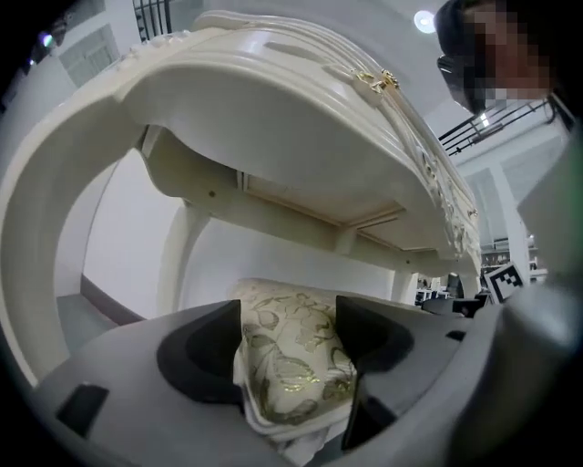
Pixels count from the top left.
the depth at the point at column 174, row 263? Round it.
27 centimetres

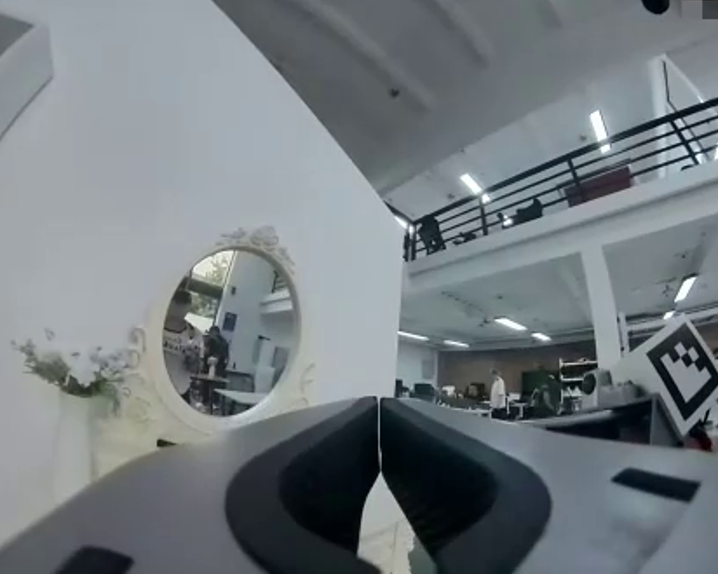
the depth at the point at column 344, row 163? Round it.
133 centimetres

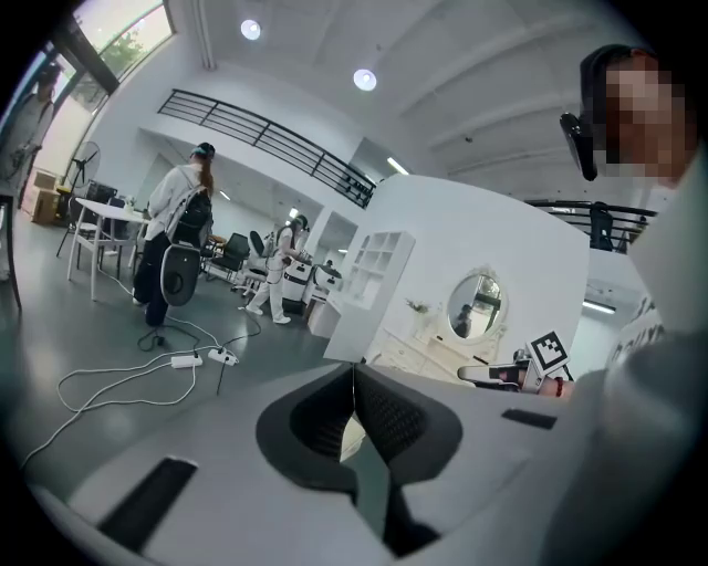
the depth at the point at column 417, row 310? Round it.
143 centimetres

